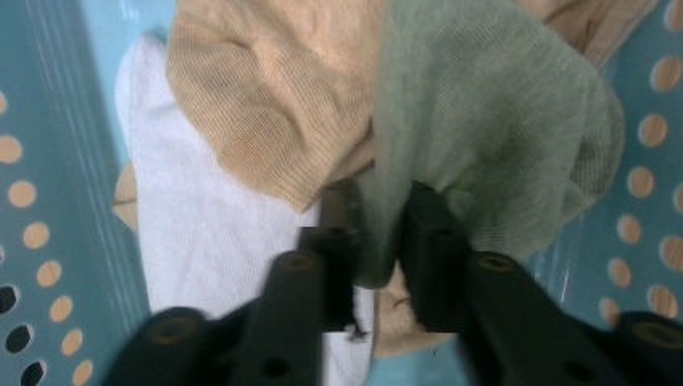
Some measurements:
Operator: Give me the range from the camera to the spot at (x=103, y=213). In m, please. Format: JSON
Robot: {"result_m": 0.14}
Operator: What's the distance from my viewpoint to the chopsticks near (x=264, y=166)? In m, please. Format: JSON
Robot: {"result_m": null}
Operator: Give me the direct distance from the spot at (x=92, y=211) to the tan sock near (x=266, y=103). In m, please. Format: JSON
Robot: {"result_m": 0.09}
Operator: The spot at (x=121, y=325) — depth? In m, please. Format: JSON
Robot: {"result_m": 0.15}
